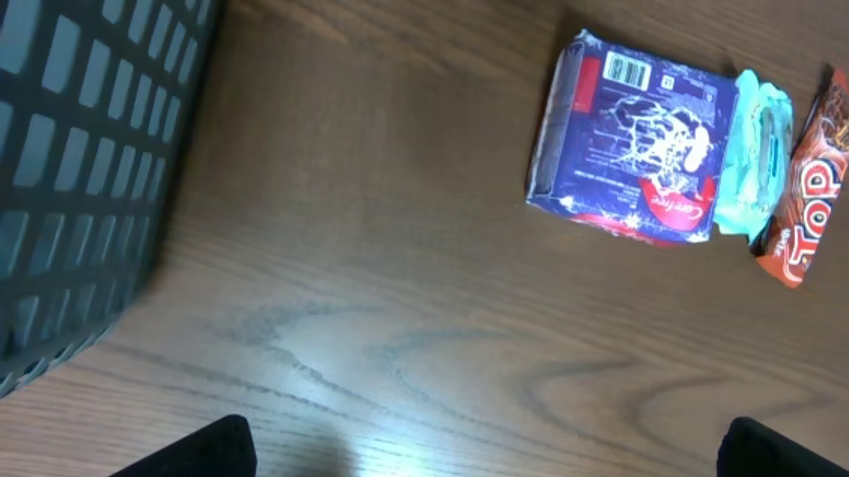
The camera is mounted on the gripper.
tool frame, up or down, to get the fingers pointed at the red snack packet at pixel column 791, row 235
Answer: Down.
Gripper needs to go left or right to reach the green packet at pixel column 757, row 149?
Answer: Right.
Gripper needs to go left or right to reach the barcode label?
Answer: Right.
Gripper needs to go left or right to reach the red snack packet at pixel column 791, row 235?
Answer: Right.
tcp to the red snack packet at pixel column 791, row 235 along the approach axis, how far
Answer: 30.3 centimeters.
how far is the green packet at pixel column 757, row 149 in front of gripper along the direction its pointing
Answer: 30.1 centimeters.
